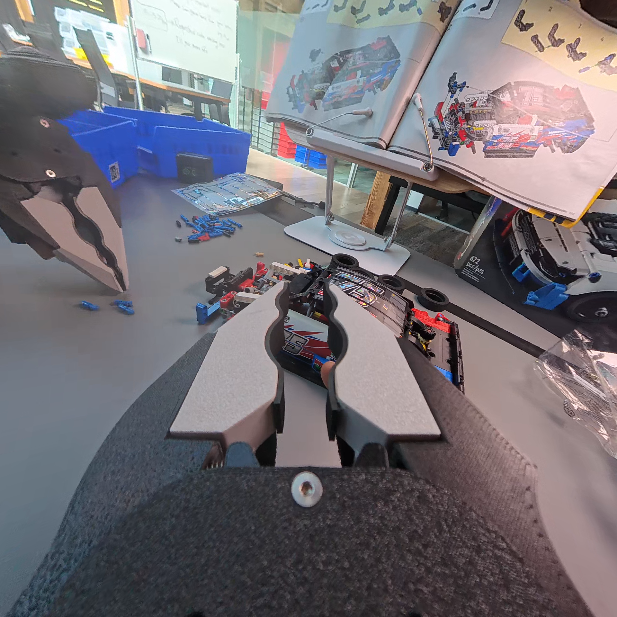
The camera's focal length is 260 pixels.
I need to know: is the silver metal stand near (347, 240) nearer the camera than the spot at (280, 204) is? Write 1 for yes and 0 for no.
1
What depth would a depth sensor at the camera report for the spot at (436, 255) in cm? Just the number.
248.0
Please tell me the depth of the blue plastic bin near (173, 140) as seen from the camera. [cm] Just the number.
57.3
Check whether the distance from the camera to the open instruction booklet near (434, 83) is below 50 cm. Write 1 for yes and 0 for no.
1
Seen from the camera, which is farther off, the spot at (42, 229) or the spot at (105, 20)?
spot at (105, 20)
If I'm looking through this camera, how far away is the spot at (2, 67) in cm? Just the number.
15.4
